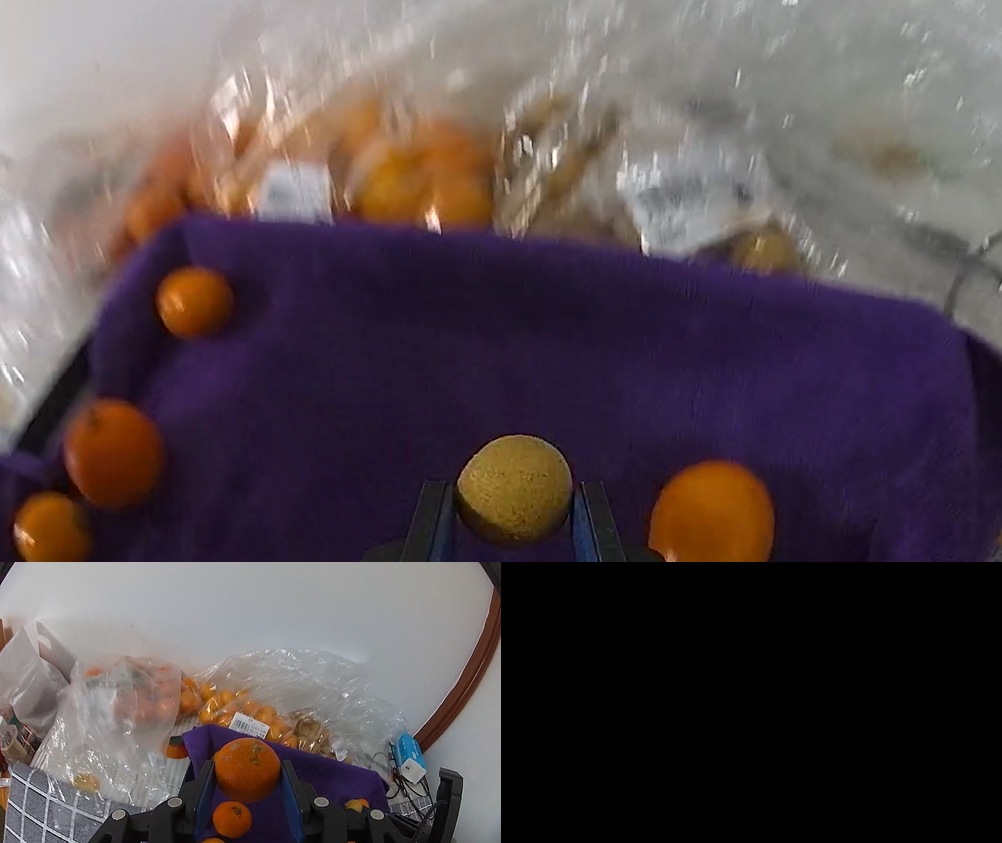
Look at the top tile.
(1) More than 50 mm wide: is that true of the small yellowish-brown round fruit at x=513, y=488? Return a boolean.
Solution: False
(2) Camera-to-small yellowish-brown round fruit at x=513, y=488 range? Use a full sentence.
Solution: The distance from the camera to the small yellowish-brown round fruit at x=513, y=488 is 111 mm.
